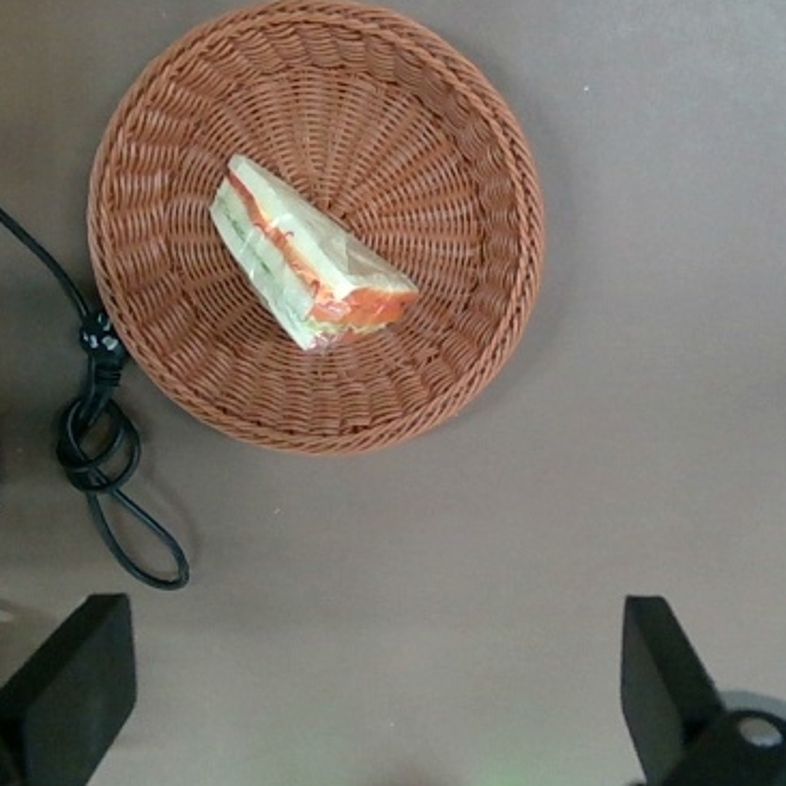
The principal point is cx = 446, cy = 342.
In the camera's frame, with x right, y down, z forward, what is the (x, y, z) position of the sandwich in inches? (-3.1, -1.9, 19.1)
